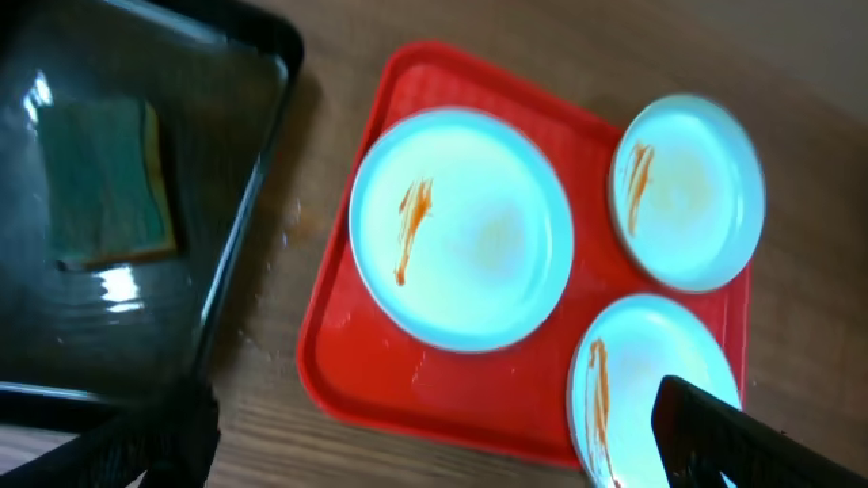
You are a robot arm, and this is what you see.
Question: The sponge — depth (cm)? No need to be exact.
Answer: 24 cm

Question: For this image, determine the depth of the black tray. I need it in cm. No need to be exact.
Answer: 30 cm

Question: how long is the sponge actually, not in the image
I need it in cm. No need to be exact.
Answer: 9 cm

